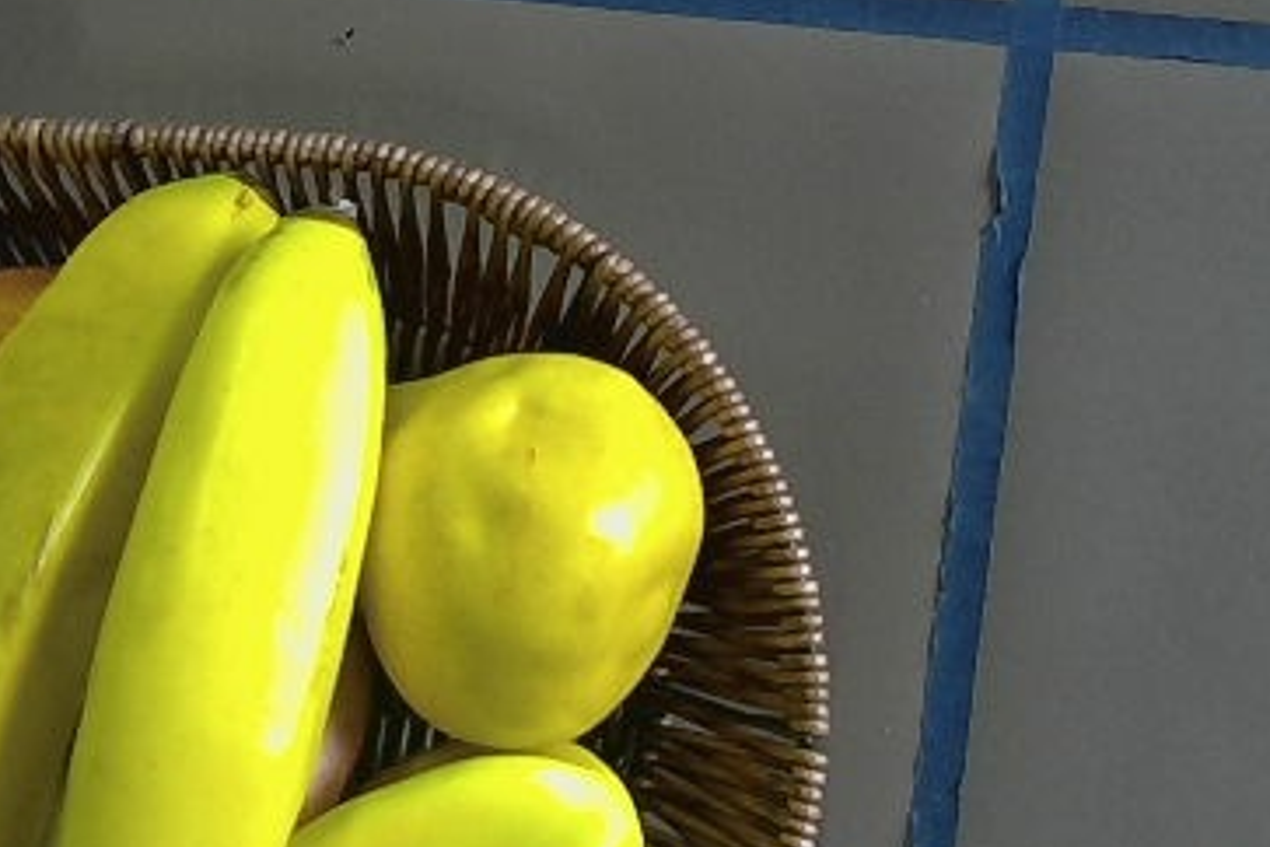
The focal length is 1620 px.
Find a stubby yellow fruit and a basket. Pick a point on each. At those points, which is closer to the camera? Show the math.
Stubby yellow fruit: pixel (537, 530), depth ≈ 28.9 cm
Basket: pixel (488, 267), depth ≈ 34.9 cm
Depths: 28.9 < 34.9
Answer: stubby yellow fruit
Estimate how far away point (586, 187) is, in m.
0.38
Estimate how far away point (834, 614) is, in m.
0.36
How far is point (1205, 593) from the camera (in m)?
0.35
